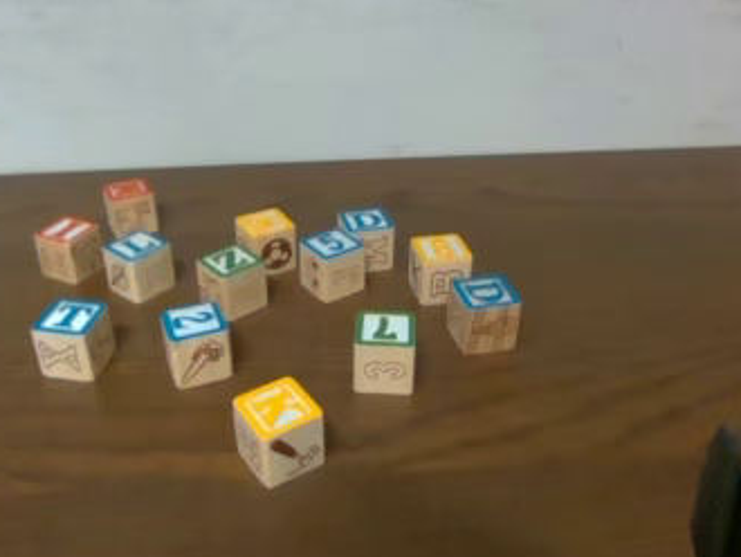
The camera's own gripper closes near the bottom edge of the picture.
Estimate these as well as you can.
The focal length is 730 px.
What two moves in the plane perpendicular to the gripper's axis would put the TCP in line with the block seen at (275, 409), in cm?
left by 2.1 cm and down by 11.0 cm

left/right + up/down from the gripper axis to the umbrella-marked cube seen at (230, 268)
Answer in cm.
left by 5.3 cm and down by 9.8 cm

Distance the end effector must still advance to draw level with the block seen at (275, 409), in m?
0.186 m

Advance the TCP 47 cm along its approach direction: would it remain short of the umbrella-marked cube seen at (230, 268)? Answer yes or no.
no

